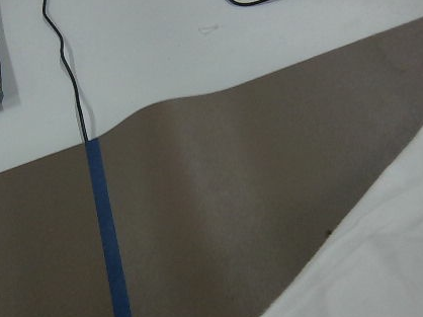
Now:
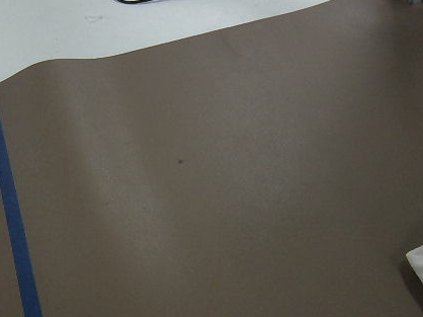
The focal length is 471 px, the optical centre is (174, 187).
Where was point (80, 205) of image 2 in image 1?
[200, 290]
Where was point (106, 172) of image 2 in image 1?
[231, 245]
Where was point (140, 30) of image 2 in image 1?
[262, 37]
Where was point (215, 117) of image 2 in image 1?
[371, 163]
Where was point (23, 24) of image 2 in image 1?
[133, 46]
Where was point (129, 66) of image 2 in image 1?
[252, 99]
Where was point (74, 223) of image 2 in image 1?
[194, 316]
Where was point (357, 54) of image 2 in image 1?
out of view
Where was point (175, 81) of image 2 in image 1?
[313, 115]
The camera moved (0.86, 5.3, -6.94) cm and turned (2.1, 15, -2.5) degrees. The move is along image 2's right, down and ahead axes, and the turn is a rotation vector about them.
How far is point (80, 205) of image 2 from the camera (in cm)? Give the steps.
Match in image 1: (200, 290)
Lens distortion: small
Without the rotation = (200, 290) rotated by (-2.1, -15, 2.5) degrees = (70, 309)
Parallax in y = 309 - 205 = 104 px
Pixels from centre = 309 - 187 = 122 px
Depth = (focal length · move down - pixels from centre · move ahead) / parallax = (471 · 5.3 - 122 · (-6.94)) / 104 = (2496.3 - (-846.68)) / 104 = 3342.98 / 104 = 32.1 cm
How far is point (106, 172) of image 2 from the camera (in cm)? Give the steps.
Match in image 1: (231, 245)
Lens distortion: small
Without the rotation = (231, 245) rotated by (-2.1, -15, 2.5) degrees = (104, 263)
Parallax in y = 263 - 172 = 91 px
Pixels from centre = 263 - 187 = 76 px
Depth = (focal length · move down - pixels from centre · move ahead) / parallax = (471 · 5.3 - 76 · (-6.94)) / 91 = (2496.3 - (-527.44)) / 91 = 3023.74 / 91 = 33.2 cm
